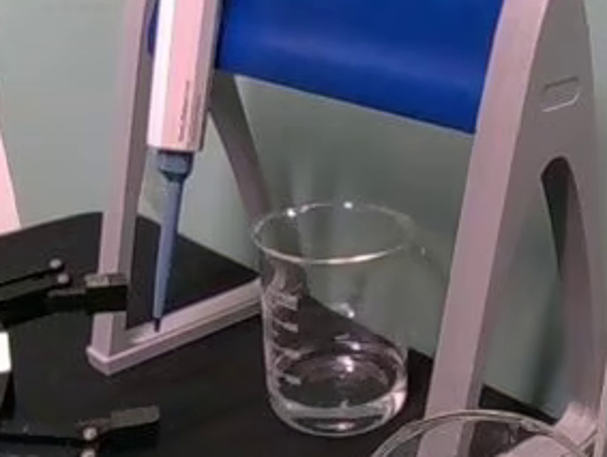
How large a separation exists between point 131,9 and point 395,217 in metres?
0.19

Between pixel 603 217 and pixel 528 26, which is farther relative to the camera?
pixel 603 217

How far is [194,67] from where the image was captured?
473 millimetres

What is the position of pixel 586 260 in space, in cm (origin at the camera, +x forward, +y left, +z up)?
(40.2, -13.9, -1.6)

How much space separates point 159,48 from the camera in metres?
0.48

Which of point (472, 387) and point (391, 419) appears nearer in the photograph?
point (472, 387)

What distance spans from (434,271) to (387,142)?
91mm

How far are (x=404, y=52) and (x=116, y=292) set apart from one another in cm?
16.8

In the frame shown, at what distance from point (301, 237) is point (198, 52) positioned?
12.5cm

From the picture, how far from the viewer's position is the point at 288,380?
0.49 meters

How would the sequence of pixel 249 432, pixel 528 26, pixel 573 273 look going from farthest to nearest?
pixel 249 432 → pixel 573 273 → pixel 528 26

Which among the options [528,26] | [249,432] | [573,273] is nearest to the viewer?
[528,26]

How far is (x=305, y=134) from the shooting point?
0.63 meters

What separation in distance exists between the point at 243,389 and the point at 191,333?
7.9 centimetres

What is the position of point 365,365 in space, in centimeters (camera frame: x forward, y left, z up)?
(48.8, -3.6, -8.0)

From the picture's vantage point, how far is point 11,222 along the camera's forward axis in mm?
1075

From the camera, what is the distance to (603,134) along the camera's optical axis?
16.83 inches

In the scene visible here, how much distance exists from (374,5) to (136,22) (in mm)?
160

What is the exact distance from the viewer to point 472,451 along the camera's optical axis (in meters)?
0.16

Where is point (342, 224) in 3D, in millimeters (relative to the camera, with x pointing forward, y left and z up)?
(530, -25, 2)

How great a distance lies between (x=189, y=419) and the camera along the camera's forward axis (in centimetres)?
52.2

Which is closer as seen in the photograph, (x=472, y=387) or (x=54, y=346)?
(x=472, y=387)

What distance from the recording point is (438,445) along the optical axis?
16.3 centimetres
